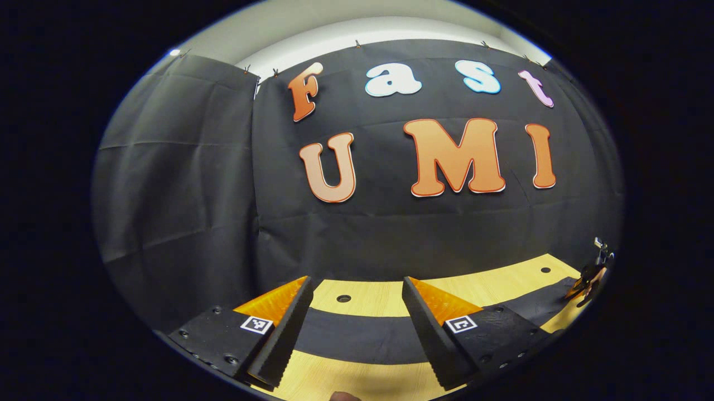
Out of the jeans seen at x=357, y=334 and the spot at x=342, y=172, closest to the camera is the jeans seen at x=357, y=334.
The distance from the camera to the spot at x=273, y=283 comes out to 0.812 metres.
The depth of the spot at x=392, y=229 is 0.689 metres.
